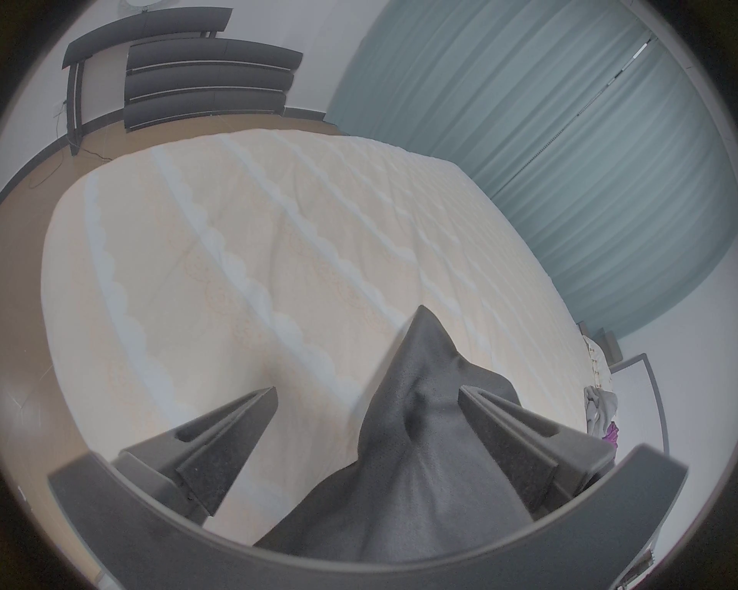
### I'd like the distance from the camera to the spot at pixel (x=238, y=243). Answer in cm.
It's roughly 12.5 centimeters from the lens.

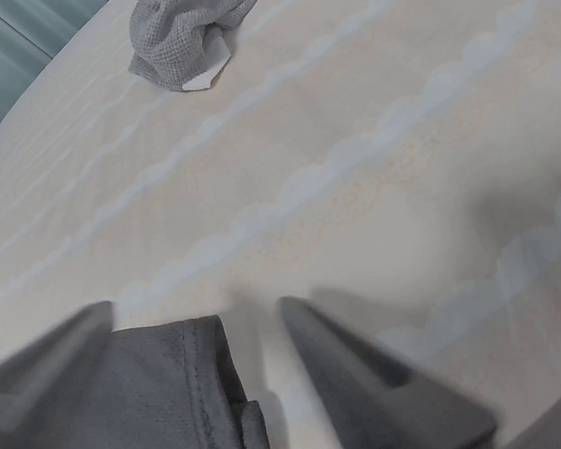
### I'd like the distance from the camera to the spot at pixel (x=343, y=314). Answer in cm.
It's roughly 11.1 centimeters from the lens.

